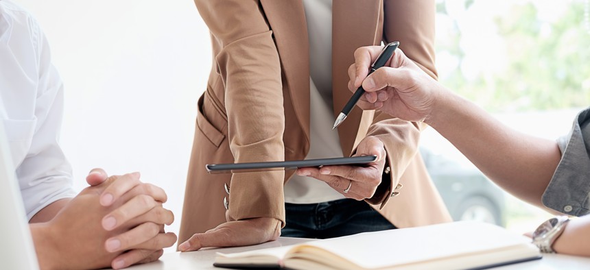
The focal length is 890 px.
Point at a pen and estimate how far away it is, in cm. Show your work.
Position in the image: (360, 90)
Endpoints: (333, 129), (394, 41)
Apparent size = √((394 - 333)² + (129 - 41)²) = 107 px
Physical size ≈ 15.6 cm
Distance = focal length × physical size / apparent size = 890 × 15.6 / 107 = 129.8 cm
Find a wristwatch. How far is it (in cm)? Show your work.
Position in the image: (549, 233)
Endpoints: (538, 246), (564, 216)
Apparent size = √((564 - 538)² + (246 - 216)²) = 40 px
Physical size ≈ 4.6 cm
Distance = focal length × physical size / apparent size = 890 × 4.6 / 40 = 102.3 cm
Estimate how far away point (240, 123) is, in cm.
132.1
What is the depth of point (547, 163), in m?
1.257
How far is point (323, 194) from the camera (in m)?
1.455
